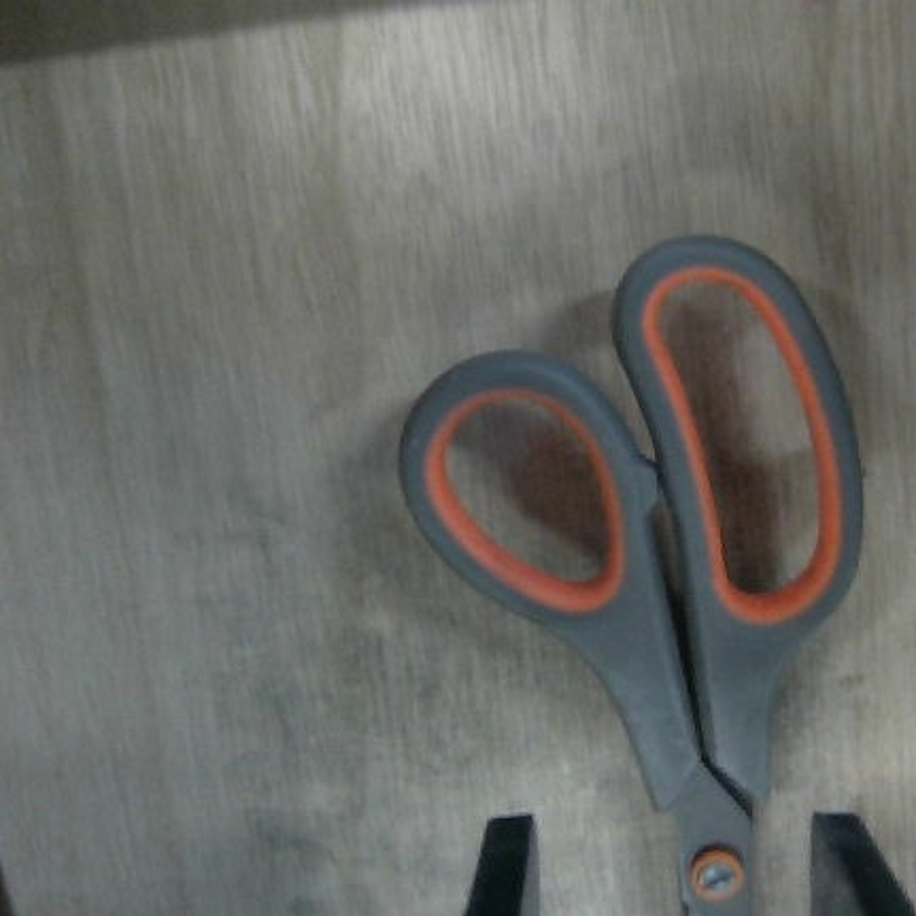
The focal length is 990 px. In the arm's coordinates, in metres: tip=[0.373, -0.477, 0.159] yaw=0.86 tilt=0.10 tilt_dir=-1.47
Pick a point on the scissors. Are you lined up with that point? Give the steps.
Scissors: at (696, 717)
Going straight down, the gripper lands at: (673, 777)
Offset right in the image: about 0.004 m
Offset up in the image: about 0.012 m
Image right, in the arm's axes = (cos(yaw), sin(yaw)) = (cos(0.86), sin(0.86)) = (0.652, 0.758)
Image up, in the arm's axes = (-sin(yaw), cos(yaw)) = (-0.758, 0.652)
Move = offset right * image right + offset up * image up = 0.004 * (0.652, 0.758) + 0.012 * (-0.758, 0.652) = (-0.006, 0.011) m
Target = tip + move = (0.373, -0.477) + (-0.006, 0.011) = (0.367, -0.466) m
Length of the move = sqrt((-0.006)^2 + 0.011^2) = 0.013 m
Lined up (within 0.02 m)? 0.013 < 0.02, so yes
